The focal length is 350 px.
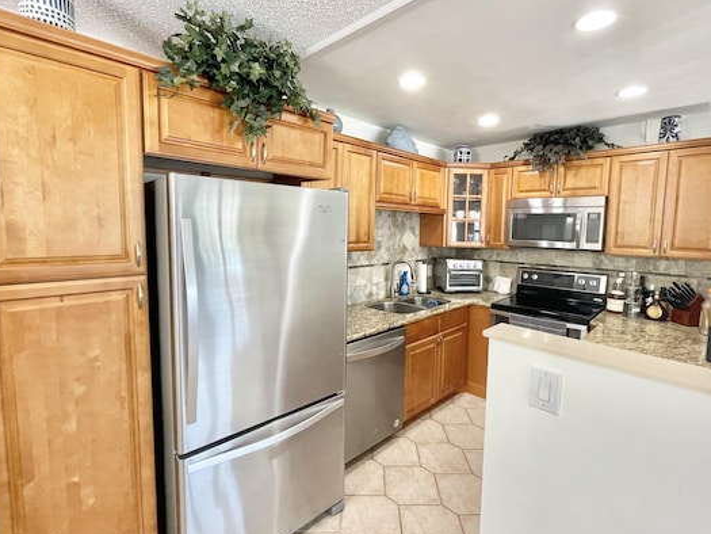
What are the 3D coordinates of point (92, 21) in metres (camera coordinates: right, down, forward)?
(-1.12, -1.05, 1.56)

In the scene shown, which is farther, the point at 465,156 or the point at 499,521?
the point at 465,156

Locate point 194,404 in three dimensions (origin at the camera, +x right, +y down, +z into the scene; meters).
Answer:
(-0.61, 0.52, 1.42)

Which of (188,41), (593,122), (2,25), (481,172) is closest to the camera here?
(2,25)

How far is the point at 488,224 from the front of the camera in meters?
3.31

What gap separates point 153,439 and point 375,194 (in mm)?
1961

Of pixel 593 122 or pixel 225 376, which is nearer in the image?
pixel 225 376

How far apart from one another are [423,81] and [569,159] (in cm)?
157

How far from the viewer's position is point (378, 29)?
1512 millimetres

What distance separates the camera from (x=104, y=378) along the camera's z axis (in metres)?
1.35

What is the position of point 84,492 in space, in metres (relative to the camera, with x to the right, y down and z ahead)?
(-0.97, 0.81, 1.36)

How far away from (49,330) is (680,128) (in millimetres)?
3779

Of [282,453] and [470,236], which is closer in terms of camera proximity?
[282,453]

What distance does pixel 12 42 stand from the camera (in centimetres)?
109

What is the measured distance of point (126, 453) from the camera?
1.43 metres

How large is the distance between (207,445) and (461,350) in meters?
2.30

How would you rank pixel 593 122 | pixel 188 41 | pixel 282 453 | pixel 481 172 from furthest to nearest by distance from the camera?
1. pixel 481 172
2. pixel 593 122
3. pixel 282 453
4. pixel 188 41

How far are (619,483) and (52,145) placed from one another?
196 centimetres

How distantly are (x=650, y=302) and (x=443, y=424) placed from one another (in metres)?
1.87

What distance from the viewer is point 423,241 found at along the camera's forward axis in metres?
3.55

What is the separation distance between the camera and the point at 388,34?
1551 millimetres

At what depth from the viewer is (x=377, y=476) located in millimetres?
2310

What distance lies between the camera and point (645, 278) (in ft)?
9.14
